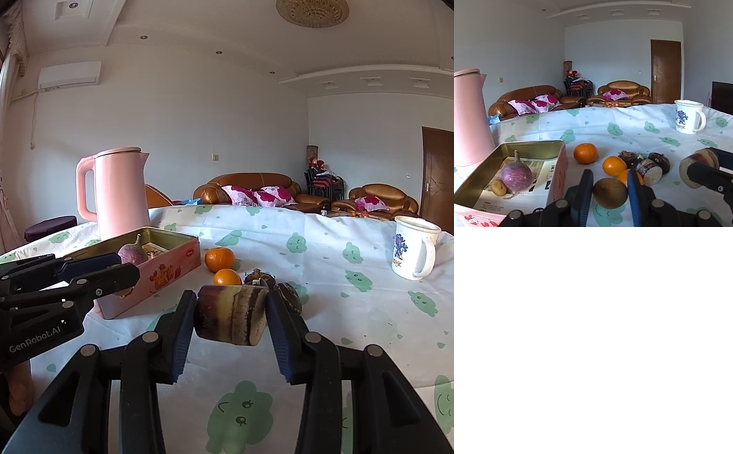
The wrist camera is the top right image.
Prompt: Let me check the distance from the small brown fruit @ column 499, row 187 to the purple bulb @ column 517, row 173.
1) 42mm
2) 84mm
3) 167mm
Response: 1

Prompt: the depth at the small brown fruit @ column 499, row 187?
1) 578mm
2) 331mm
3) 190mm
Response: 3

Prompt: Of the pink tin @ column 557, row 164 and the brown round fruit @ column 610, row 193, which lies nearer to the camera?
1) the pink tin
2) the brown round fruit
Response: 2

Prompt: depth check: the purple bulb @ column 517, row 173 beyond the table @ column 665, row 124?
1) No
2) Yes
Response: 1

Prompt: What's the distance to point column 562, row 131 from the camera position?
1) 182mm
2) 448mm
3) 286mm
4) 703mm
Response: 2

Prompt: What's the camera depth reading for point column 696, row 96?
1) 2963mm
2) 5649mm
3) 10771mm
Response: 1

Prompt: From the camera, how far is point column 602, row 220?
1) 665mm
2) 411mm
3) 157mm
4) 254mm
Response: 3

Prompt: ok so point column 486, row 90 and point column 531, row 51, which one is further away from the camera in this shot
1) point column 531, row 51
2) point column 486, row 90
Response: 1

